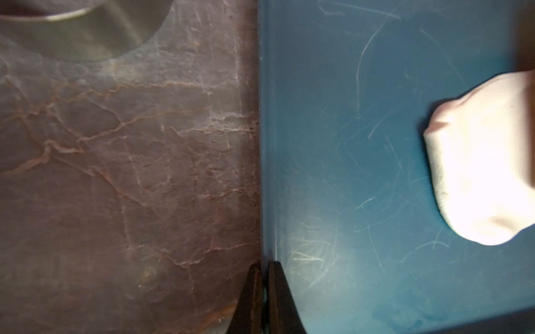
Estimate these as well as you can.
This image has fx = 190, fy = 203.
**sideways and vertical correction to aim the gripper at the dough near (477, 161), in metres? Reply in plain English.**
The offset is 0.121 m to the right and 0.041 m up.

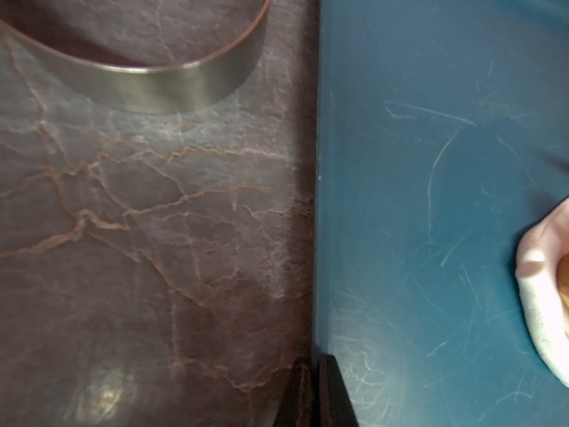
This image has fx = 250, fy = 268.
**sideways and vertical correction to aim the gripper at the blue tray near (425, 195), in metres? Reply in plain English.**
The offset is 0.049 m to the right and 0.048 m up.

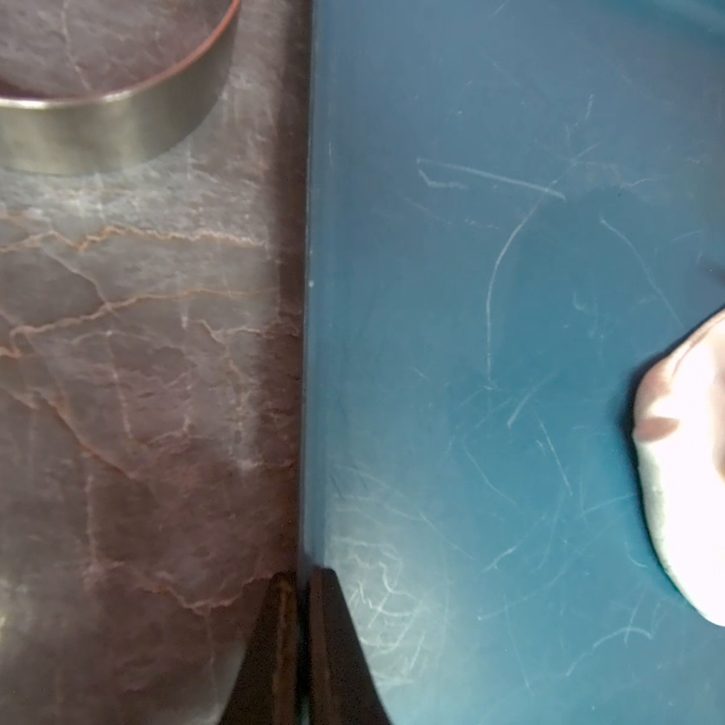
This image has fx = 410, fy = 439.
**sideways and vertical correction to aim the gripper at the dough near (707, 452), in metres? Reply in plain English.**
The offset is 0.121 m to the right and 0.010 m up.

